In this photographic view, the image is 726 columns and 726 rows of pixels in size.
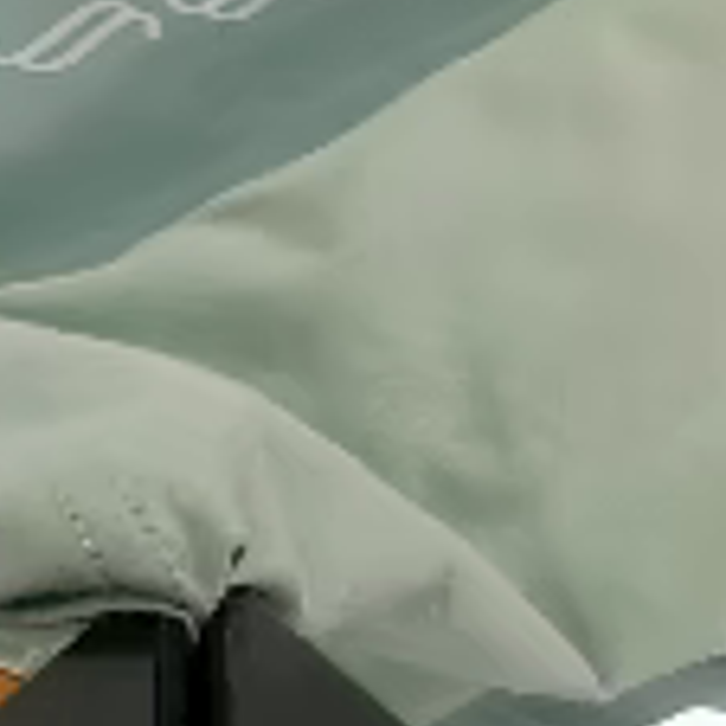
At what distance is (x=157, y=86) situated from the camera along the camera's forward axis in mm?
264

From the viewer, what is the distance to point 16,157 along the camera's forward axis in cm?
25.2

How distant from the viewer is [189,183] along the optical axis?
26.8 centimetres

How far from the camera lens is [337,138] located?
0.281 meters

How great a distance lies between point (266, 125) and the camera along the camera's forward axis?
10.77 inches

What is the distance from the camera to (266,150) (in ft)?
0.899

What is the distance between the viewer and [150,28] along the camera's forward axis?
26.2 cm

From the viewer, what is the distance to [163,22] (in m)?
0.263

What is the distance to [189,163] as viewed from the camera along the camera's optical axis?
0.267m

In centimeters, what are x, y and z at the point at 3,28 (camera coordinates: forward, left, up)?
(25.0, 5.9, 5.5)

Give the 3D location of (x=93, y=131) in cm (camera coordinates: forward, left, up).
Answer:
(25.9, 4.5, 3.9)

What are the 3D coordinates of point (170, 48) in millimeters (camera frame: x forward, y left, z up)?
(264, 33, 54)
